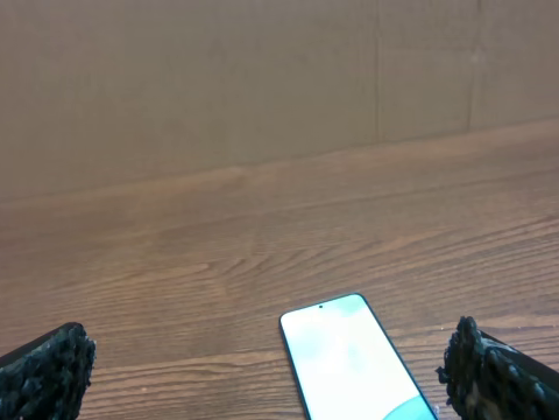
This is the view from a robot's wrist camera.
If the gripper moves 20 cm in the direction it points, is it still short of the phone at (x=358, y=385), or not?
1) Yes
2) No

2) No

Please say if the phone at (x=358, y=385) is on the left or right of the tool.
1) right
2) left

1) right

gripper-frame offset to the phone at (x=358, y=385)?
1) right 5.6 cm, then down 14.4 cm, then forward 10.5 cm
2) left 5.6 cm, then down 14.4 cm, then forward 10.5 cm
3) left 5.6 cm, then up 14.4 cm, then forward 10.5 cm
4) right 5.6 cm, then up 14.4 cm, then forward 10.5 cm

1) right 5.6 cm, then down 14.4 cm, then forward 10.5 cm

